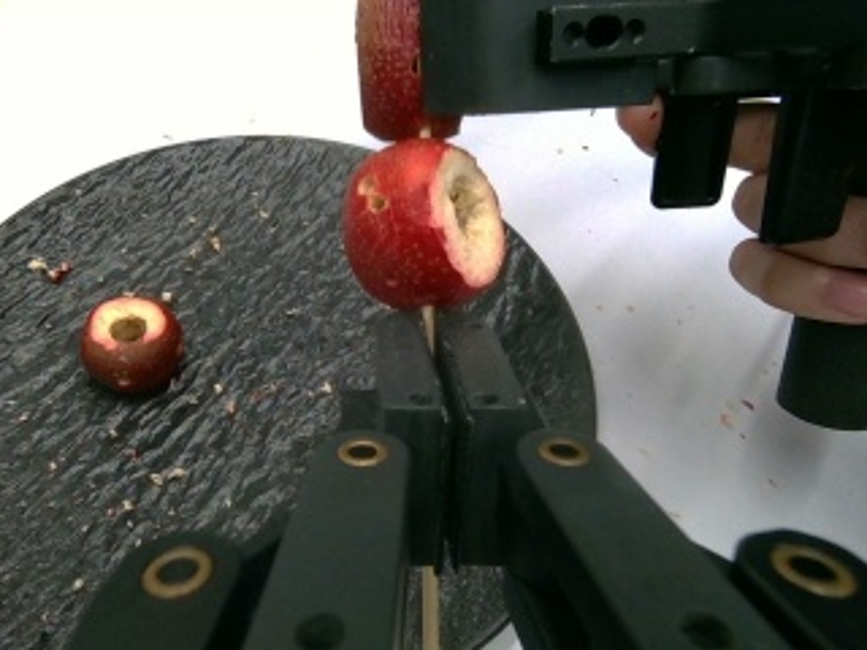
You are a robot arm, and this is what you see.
Input: How much jaw opening does the small red cored fruit @ (131, 334) require? Use centimeters. A rough figure will do. Tell me briefly.
Output: Roughly 3 cm.
Input: Tell me how far into the scene the small red cored fruit @ (131, 334) sits, measured from the camera. Use centimeters. A rough figure will do. Tell me briefly.
Output: I'd say 18 cm.
